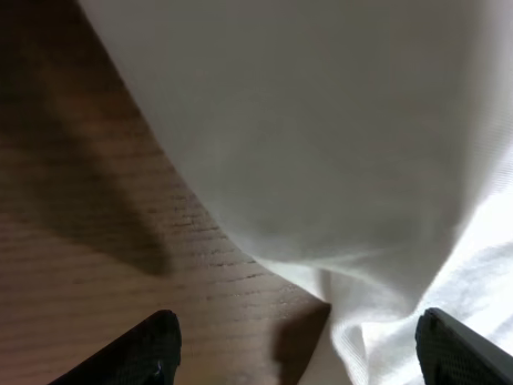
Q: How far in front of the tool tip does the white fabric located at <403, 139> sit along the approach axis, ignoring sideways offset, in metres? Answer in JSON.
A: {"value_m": 0.013}
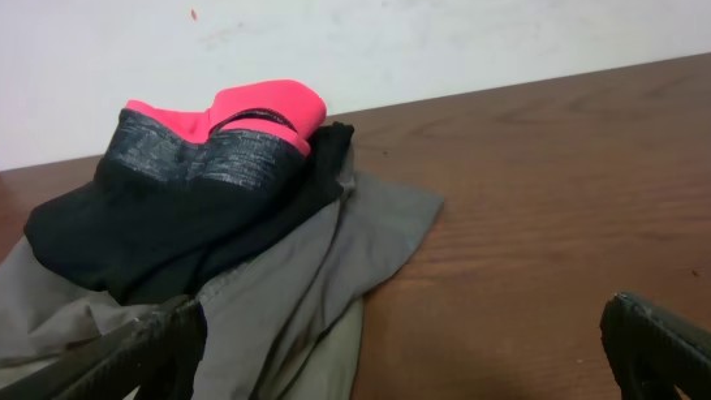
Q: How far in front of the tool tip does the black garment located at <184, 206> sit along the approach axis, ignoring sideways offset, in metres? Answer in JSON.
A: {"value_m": 0.125}
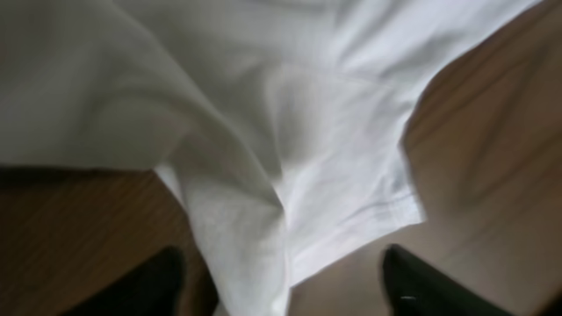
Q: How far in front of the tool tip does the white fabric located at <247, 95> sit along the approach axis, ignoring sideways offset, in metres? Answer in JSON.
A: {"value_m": 0.056}
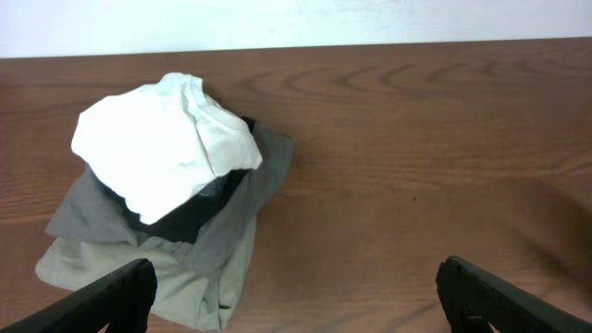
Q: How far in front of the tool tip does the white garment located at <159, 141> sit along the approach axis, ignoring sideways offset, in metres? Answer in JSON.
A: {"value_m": 0.280}
